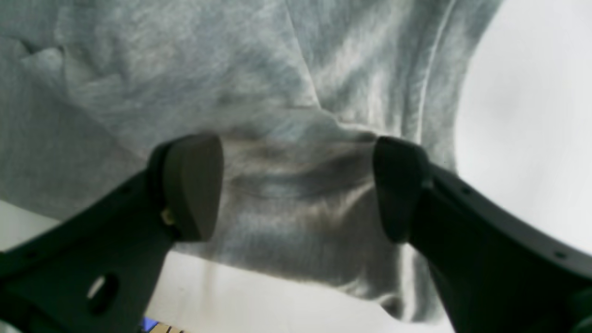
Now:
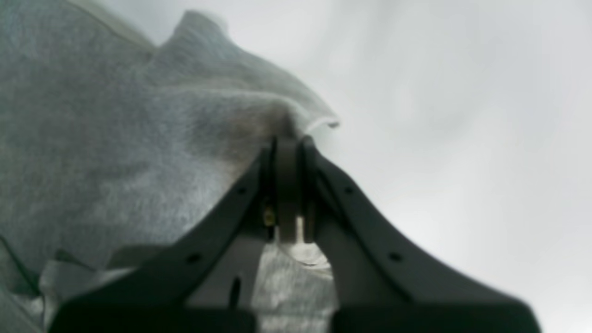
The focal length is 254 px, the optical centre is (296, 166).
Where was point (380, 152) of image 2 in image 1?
out of view
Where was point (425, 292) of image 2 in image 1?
on the gripper
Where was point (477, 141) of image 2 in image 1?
out of view
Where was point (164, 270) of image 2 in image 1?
on the gripper
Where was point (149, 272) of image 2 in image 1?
on the gripper
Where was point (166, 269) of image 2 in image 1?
on the gripper
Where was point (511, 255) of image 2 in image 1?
out of view
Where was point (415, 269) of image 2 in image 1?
on the gripper
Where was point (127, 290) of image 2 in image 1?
on the gripper
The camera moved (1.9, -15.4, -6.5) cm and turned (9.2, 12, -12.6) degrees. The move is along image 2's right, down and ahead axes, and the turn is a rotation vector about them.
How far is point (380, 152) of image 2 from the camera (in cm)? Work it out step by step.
Same point in image 1: out of view, so can't triangulate
Depth ≈ 22.9 cm
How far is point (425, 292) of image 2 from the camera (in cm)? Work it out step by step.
Same point in image 1: it moves with the camera, so can't triangulate
Depth ≈ 5.0 cm
